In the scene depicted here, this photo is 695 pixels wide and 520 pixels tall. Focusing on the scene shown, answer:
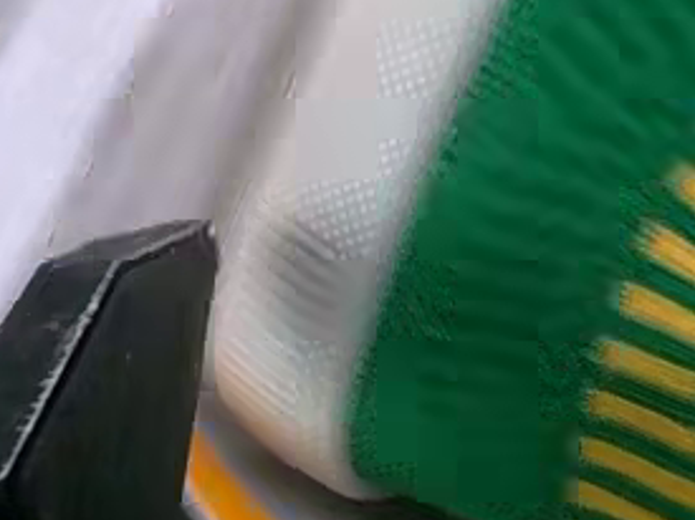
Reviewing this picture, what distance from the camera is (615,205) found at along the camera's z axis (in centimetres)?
9.5

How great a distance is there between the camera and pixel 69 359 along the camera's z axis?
69mm

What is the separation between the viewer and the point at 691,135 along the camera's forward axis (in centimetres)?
9.4

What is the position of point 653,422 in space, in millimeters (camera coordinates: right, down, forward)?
(32, 17, 101)

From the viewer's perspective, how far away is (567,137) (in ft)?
0.31

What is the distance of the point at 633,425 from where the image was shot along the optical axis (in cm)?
10.1

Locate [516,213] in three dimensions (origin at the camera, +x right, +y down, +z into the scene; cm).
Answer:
(1.7, -0.5, 9.7)

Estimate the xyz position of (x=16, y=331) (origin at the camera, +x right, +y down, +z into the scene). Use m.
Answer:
(-0.023, 0.005, 0.072)

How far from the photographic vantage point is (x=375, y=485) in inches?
4.26

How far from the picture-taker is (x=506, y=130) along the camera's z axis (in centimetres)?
9.5

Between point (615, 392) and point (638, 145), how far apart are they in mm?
26

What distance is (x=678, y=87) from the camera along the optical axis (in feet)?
0.30

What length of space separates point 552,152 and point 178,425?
0.140 ft

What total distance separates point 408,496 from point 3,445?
5.4 centimetres

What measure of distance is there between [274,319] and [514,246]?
0.096 feet

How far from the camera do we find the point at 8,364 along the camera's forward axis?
0.227 feet

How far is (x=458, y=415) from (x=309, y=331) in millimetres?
18
